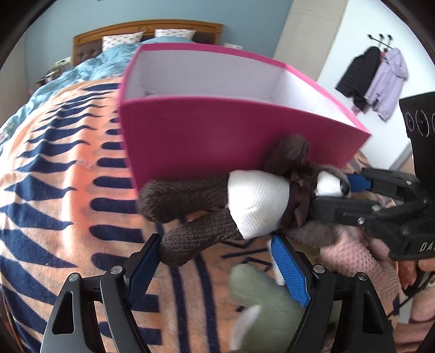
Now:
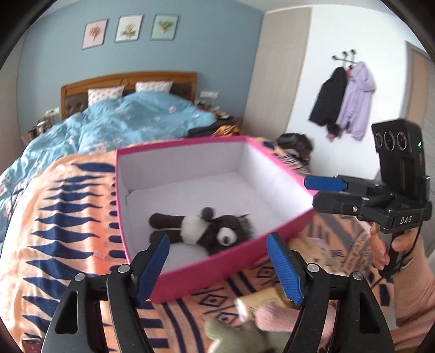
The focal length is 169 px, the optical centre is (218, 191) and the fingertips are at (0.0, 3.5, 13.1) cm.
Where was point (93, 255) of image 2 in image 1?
[75, 164]
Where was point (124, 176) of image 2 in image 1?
[143, 74]
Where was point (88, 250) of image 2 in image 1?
[71, 159]
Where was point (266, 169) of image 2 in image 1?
[305, 98]
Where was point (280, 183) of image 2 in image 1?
[322, 110]
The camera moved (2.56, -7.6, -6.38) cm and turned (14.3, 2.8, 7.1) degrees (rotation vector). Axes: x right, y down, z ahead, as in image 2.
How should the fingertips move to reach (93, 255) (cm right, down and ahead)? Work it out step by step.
Match in image 1: (75, 164)
Lens distortion: too large to triangulate
Estimated depth ≈ 19.2 cm
Right of the camera ≈ -19.4 cm
Down from the camera ≈ 9.9 cm
Offset = (right, down, depth) − fingertips = (-19.4, 9.9, 19.2) − (0.0, 3.5, 13.1) = (-19.4, 6.4, 6.1) cm
Between the fingers? no
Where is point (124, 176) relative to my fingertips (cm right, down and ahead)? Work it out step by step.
Match in image 1: (143, 74)
Lens distortion: too large to triangulate
Estimated depth ≈ 29.4 cm
Right of the camera ≈ -18.6 cm
Down from the camera ≈ -3.1 cm
Offset = (right, down, depth) − fingertips = (-18.6, -3.1, 29.4) − (0.0, 3.5, 13.1) = (-18.6, -6.6, 16.3) cm
Between the fingers? no
